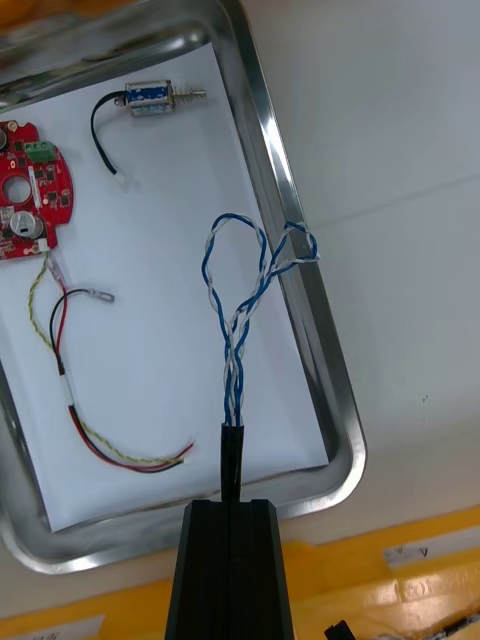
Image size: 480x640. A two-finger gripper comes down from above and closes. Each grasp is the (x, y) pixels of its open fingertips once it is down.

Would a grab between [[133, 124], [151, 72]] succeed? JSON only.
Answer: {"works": true}

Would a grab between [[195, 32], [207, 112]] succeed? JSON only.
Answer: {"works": false, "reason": "misses"}

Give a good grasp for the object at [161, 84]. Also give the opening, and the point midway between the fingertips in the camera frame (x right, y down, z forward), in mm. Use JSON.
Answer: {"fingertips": [[154, 70], [158, 129]], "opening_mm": 38, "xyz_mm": [-50, -147, 263]}

